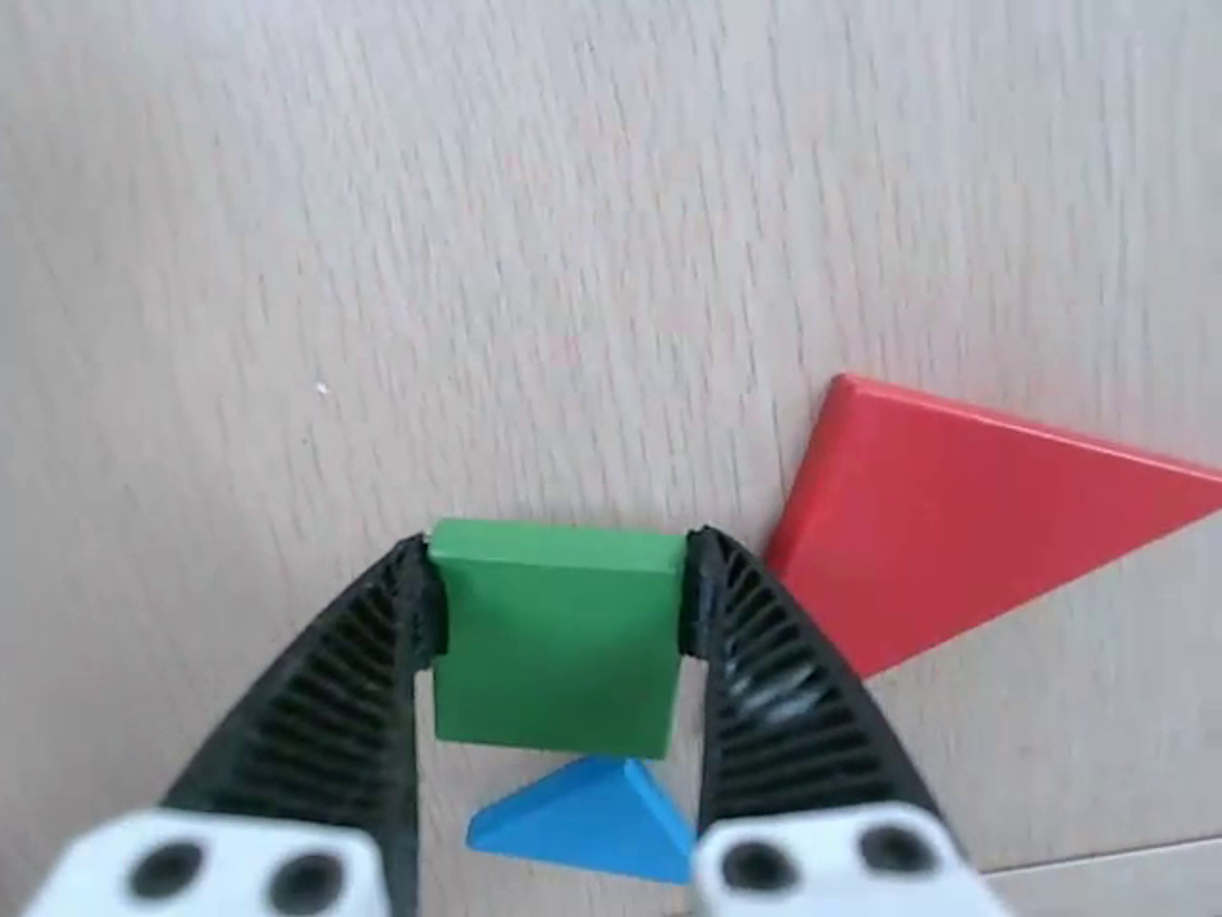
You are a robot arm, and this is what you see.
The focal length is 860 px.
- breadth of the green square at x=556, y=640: 3.4 centimetres
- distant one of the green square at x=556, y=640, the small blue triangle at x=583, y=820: the small blue triangle
